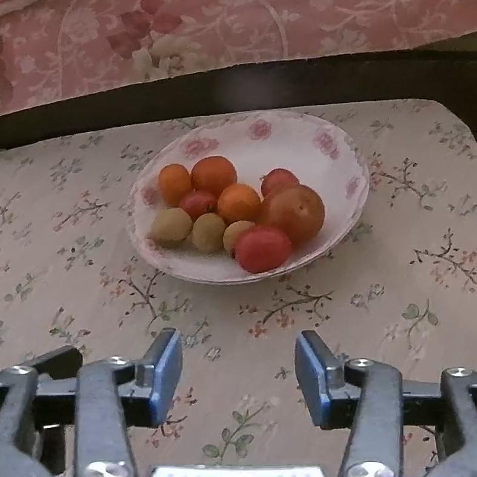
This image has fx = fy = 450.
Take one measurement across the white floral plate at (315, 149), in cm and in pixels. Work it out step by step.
Real span ≈ 17.9 cm
Opposite edges: (126, 226), (367, 169)
Span in the image = √((367 - 126)² + (226 - 169)²) = 248 px
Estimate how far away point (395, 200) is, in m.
0.33
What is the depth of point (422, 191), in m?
0.33
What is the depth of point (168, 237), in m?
0.32
